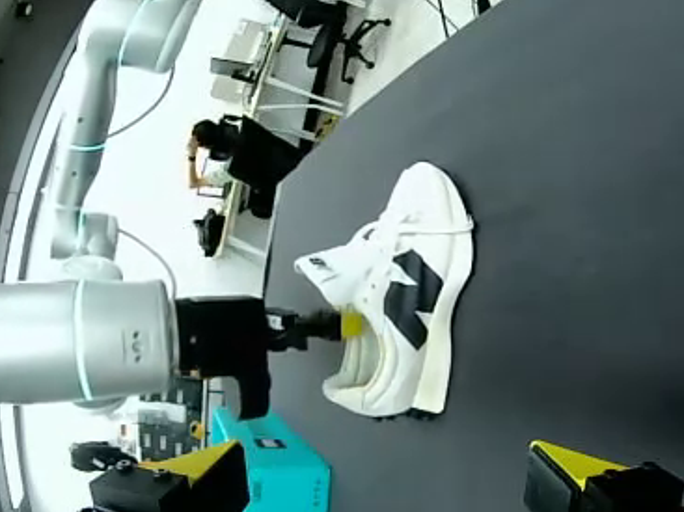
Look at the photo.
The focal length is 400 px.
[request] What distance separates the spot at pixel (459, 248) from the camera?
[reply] 0.391 metres
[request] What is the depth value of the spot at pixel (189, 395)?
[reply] 2.764 metres
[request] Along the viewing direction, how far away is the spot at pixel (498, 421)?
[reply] 0.317 metres
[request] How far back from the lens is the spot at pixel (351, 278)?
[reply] 0.373 metres
